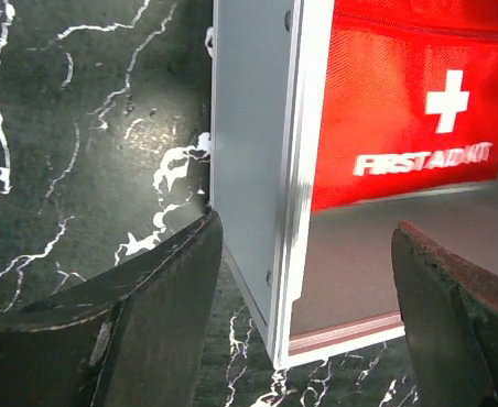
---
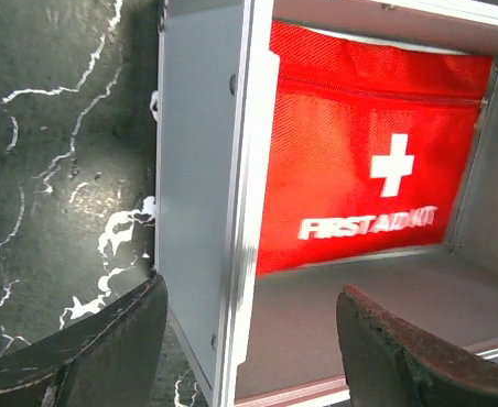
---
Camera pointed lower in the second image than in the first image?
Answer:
no
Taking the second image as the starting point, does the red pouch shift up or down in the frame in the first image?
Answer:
up
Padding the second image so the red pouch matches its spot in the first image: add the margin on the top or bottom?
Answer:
bottom
